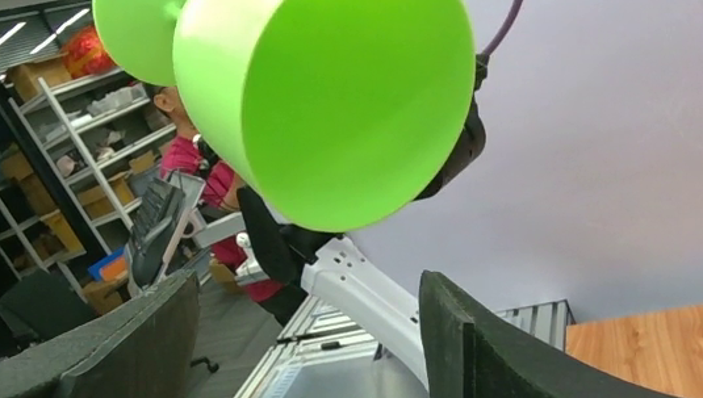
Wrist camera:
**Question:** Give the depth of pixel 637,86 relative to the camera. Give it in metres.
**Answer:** Roughly 0.693 metres.

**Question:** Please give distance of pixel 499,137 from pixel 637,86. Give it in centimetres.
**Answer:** Roughly 17.5 centimetres.

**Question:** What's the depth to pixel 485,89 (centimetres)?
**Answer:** Roughly 76.0 centimetres.

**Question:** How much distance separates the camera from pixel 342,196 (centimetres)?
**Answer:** Roughly 16.9 centimetres.

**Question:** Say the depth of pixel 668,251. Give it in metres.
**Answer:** Roughly 0.761 metres.

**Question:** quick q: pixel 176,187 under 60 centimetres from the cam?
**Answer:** Nope.

